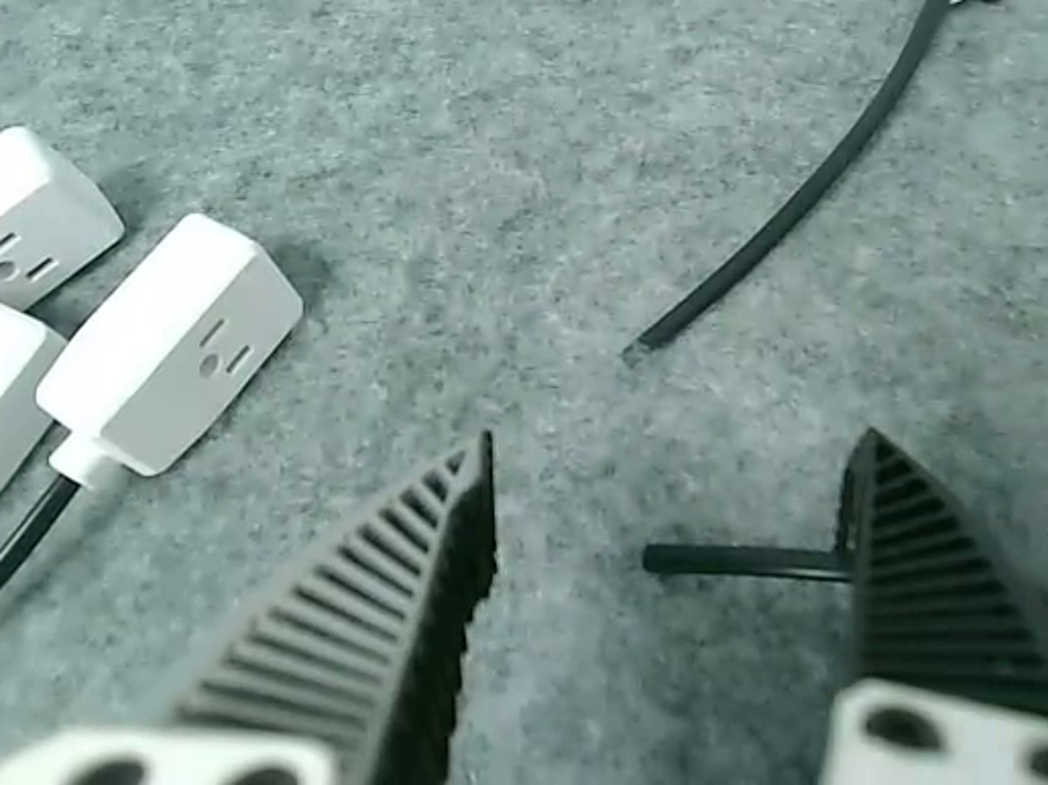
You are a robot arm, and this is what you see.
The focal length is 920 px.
width of the plug @ (176, 342): 31 mm
the plug @ (176, 342) estimated length: 56 mm
